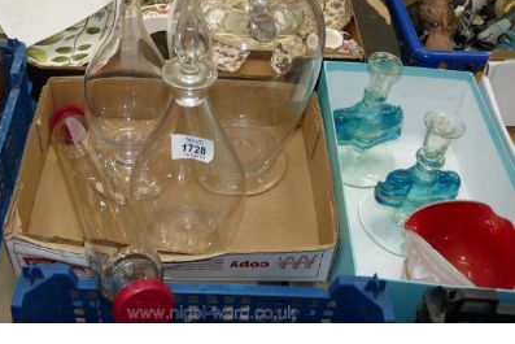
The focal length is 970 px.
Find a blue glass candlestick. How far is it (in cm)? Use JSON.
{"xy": [413, 184], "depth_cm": 102.3}
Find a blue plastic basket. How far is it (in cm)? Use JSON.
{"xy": [204, 300], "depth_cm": 86.6}
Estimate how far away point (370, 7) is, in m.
1.187
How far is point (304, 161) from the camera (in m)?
1.097
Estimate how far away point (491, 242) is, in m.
0.950
